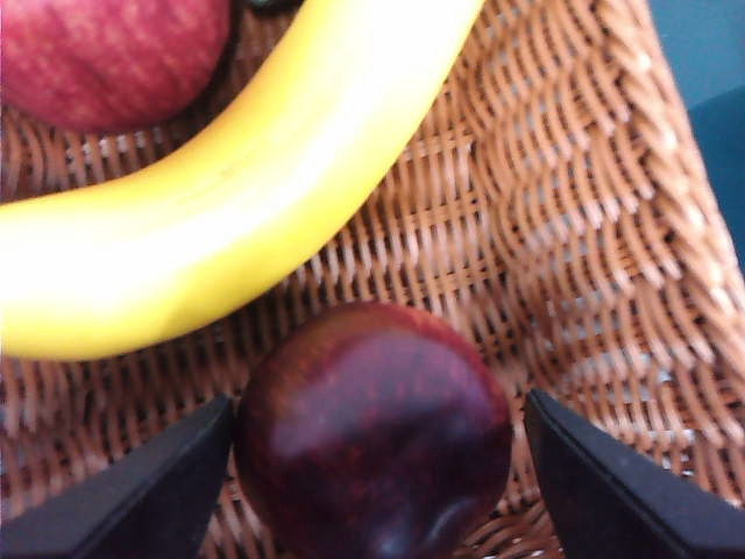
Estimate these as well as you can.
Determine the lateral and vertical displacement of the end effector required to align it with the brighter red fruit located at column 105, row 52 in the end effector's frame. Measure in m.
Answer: It's 0.060m to the left and 0.077m up in the gripper's frame.
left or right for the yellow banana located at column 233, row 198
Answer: Looks like left.
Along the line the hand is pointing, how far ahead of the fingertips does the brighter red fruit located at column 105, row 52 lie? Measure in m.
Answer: Roughly 0.018m ahead of the tips.
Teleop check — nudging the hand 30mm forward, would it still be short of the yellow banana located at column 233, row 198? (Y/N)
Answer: N.
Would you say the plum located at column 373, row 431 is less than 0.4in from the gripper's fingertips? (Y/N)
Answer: N.
